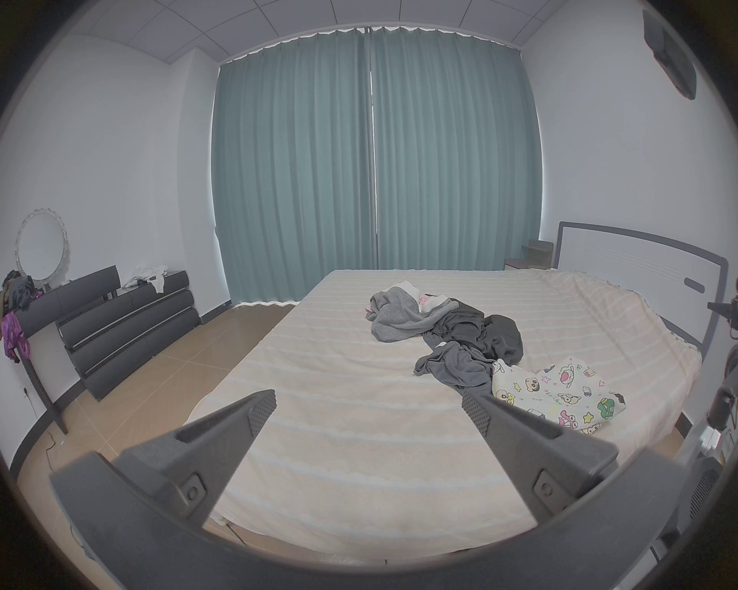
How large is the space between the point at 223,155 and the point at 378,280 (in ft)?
6.56

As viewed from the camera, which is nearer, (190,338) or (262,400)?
(262,400)

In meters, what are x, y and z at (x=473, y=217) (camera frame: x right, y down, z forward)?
(0.961, -0.706, 1.619)

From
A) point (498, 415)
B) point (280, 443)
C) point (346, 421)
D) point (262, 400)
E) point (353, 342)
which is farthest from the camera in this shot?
point (353, 342)

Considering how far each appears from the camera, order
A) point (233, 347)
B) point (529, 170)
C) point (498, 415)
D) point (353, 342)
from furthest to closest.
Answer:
point (529, 170) > point (233, 347) > point (353, 342) > point (498, 415)

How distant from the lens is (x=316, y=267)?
186.3cm

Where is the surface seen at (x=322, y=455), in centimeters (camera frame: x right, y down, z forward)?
(-7.4, 25.9, 26.4)

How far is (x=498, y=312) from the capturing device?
2.431ft

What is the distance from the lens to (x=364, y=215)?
166.7 centimetres

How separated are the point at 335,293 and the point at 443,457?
0.88 meters

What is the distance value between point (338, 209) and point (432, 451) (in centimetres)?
176.6

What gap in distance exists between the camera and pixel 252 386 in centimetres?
41.0

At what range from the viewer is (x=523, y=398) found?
0.899ft

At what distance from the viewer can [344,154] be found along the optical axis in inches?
58.80

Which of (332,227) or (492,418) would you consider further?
(332,227)

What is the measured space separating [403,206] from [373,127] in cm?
75.4

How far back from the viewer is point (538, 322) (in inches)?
24.47

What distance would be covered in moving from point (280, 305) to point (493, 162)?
2540 millimetres

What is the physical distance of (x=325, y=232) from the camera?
174.1cm

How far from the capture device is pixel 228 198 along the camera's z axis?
1.62 meters

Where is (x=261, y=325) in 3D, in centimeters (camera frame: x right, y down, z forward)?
(-93.4, 27.2, 161.5)

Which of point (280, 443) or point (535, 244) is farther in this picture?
point (535, 244)

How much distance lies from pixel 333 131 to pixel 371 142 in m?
0.35
